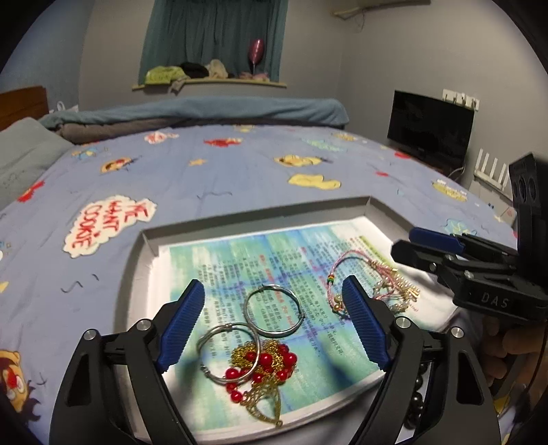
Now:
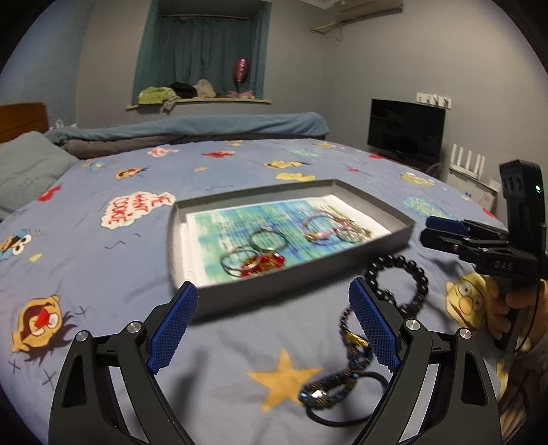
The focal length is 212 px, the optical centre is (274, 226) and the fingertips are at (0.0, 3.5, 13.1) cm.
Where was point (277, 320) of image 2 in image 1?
out of view
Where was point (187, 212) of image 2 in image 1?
[159, 243]
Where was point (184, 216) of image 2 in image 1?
[156, 248]
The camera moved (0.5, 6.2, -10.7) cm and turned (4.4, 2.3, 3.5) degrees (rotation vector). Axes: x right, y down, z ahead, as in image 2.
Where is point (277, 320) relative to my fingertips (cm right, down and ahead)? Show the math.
Match in image 1: out of view, so can't triangulate
Estimated depth ≈ 16.0 cm
Right of the camera ≈ 0.2 cm
Down from the camera ≈ 7.7 cm
Offset = (right, down, depth) - fingertips = (0.2, 7.7, 16.0) - (0.0, 3.5, 13.1) = (0.2, 4.2, 2.9) cm
Between the fingers? no
